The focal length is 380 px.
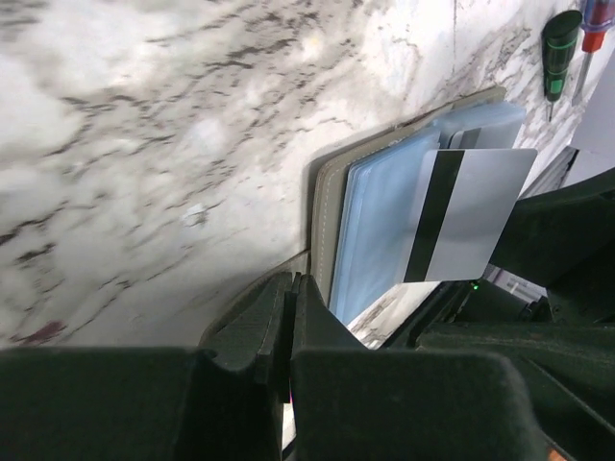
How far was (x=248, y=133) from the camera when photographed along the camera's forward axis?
107 mm

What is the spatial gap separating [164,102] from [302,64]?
0.043 meters

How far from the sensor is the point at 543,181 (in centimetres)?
50.0

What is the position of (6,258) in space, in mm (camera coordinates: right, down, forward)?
(-63, 5, 77)

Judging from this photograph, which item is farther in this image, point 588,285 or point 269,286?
point 588,285

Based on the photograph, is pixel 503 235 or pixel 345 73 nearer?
pixel 345 73

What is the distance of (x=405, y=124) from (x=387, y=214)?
41mm

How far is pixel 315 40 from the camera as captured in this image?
0.108 m

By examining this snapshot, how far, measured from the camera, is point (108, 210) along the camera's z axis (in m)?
0.088

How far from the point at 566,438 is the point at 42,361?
0.181 meters

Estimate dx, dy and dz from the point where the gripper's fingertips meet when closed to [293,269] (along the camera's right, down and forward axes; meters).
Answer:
(0.000, -0.005, 0.006)

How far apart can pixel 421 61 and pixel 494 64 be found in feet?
0.269

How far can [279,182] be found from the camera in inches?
4.94

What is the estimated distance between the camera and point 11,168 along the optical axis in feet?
0.229

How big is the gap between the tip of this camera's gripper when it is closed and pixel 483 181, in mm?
104

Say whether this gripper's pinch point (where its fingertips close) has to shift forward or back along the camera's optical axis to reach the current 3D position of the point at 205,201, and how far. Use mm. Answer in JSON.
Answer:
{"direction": "back", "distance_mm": 42}

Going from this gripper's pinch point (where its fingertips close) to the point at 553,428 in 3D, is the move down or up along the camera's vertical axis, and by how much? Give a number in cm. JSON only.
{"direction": "down", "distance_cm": 5.9}

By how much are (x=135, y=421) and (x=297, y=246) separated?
12.3 centimetres

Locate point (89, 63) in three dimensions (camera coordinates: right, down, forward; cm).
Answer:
(-4.2, -3.3, 7.1)

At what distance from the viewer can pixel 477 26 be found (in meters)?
0.172

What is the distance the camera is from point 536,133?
35.3cm

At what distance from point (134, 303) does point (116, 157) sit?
4.3 centimetres

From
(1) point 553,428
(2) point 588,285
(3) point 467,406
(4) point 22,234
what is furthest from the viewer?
(2) point 588,285

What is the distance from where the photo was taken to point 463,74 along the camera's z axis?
7.30 inches

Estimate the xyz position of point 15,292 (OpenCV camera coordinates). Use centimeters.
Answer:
(-6.4, 1.2, 8.1)

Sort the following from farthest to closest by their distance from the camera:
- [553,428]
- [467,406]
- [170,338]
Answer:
[553,428], [170,338], [467,406]

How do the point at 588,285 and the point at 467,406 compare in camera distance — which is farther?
the point at 588,285
